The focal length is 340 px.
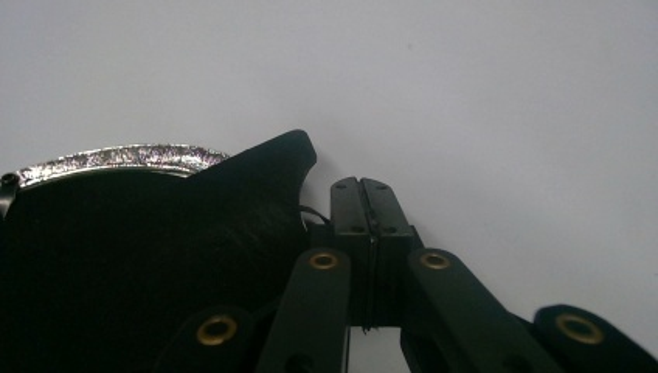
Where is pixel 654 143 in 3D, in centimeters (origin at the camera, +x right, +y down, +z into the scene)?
(13.8, -1.8, 14.2)

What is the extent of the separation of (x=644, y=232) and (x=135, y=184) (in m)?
0.179

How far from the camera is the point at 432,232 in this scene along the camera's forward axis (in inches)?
4.89

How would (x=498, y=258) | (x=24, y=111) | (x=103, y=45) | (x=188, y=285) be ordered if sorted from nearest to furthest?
1. (x=188, y=285)
2. (x=498, y=258)
3. (x=24, y=111)
4. (x=103, y=45)

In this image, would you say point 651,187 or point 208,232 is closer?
point 208,232

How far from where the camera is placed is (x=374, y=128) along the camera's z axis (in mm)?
146

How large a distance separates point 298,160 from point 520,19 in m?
0.157

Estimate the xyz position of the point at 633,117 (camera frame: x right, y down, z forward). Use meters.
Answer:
(0.135, -0.030, 0.148)

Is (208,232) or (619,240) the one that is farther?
(619,240)

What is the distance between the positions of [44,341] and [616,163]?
204mm

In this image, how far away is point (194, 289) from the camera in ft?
0.295

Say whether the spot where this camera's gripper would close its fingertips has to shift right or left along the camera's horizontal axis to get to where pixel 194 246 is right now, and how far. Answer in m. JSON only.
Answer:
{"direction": "left", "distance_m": 0.046}

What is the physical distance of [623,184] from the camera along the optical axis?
133 mm

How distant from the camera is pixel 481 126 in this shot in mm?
146

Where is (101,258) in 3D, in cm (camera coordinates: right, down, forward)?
(-6.4, 2.0, 9.4)

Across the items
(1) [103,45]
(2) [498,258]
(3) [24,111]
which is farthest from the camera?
(1) [103,45]

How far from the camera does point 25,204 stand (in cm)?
10.4

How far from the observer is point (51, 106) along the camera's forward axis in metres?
0.155

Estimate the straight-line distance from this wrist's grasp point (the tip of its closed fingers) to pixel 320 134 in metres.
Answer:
0.045

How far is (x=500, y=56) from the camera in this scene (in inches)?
6.54

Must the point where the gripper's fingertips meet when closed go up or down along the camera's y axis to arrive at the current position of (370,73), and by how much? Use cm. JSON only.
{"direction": "up", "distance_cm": 6.0}

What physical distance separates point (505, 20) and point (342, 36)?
0.088 metres

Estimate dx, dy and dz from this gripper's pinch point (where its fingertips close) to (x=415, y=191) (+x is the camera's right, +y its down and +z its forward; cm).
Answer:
(2.5, -0.4, 2.0)

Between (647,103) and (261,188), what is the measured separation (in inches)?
6.96

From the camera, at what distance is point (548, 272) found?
117 millimetres

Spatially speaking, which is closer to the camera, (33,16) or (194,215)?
(194,215)

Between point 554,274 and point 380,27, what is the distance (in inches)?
5.46
